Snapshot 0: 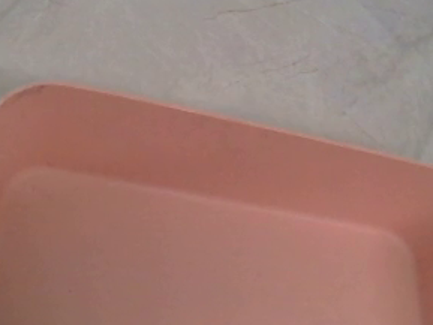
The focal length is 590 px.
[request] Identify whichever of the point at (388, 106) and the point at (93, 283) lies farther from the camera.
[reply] the point at (388, 106)
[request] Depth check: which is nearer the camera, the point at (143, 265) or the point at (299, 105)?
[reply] the point at (143, 265)
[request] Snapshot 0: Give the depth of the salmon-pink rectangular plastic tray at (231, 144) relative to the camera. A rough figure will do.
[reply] roughly 195 mm
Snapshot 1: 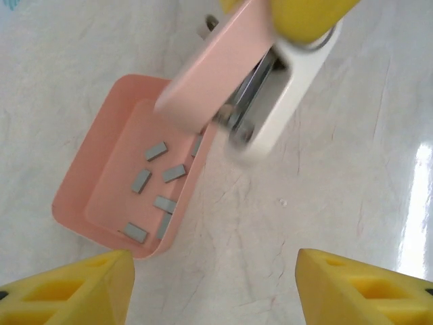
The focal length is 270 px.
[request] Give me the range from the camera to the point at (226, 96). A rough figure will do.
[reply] roughly 86 mm
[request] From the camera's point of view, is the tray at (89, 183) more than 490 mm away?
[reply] no
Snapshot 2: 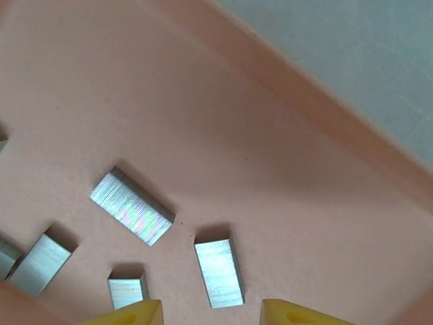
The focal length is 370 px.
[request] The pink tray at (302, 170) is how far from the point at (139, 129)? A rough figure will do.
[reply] roughly 54 mm
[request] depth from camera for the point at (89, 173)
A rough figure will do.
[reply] roughly 122 mm
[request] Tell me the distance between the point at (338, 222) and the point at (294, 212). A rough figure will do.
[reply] roughly 15 mm
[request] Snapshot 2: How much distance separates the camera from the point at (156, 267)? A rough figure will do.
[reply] roughly 131 mm
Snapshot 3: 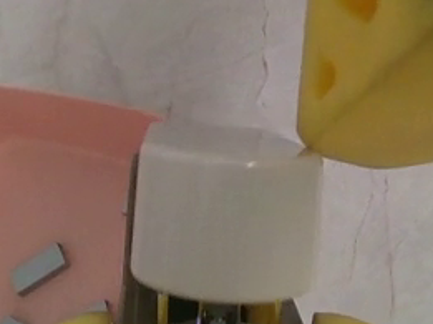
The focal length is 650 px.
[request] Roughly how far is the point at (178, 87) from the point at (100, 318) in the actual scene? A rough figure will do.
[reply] roughly 257 mm
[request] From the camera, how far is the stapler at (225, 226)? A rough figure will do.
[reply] roughly 79 mm
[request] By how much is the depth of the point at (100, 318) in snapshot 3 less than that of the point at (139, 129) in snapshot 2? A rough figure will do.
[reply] 26 mm
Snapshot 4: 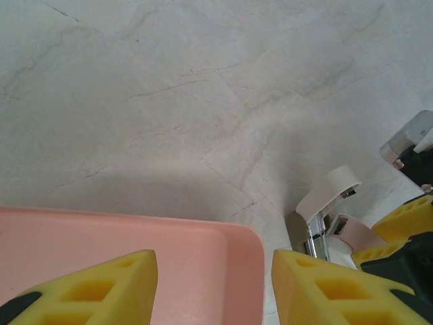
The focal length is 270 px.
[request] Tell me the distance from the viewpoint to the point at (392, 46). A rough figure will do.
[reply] roughly 318 mm
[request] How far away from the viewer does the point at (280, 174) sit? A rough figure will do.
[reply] roughly 237 mm
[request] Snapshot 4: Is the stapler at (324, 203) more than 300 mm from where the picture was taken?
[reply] no
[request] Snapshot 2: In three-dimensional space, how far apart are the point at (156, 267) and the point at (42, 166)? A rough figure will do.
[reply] roughly 53 mm
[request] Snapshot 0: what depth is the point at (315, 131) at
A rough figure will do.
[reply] roughly 256 mm
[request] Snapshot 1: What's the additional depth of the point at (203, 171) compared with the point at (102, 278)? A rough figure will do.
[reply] roughly 224 mm
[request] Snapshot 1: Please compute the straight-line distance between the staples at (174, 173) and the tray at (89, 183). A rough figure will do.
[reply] roughly 101 mm
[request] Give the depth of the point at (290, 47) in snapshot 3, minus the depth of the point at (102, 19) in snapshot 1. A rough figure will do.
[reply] -84 mm
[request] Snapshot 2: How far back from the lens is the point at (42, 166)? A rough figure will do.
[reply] roughly 122 mm
